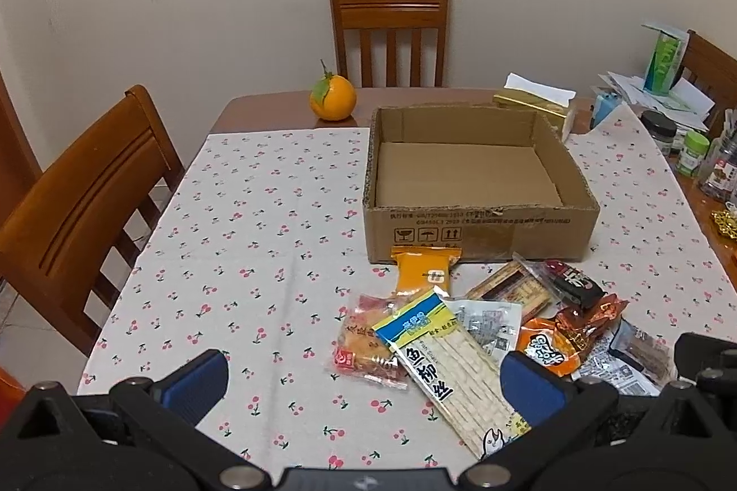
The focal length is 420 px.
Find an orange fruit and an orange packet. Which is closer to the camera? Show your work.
Orange fruit: at (334, 99), depth ~ 66.2 cm
Orange packet: at (424, 269), depth ~ 41.2 cm
Depths: 41.2 < 66.2
Answer: orange packet
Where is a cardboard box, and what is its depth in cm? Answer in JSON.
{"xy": [487, 180], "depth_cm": 54.1}
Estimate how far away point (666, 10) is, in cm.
109.1
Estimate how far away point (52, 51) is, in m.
1.24
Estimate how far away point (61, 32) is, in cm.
119.1
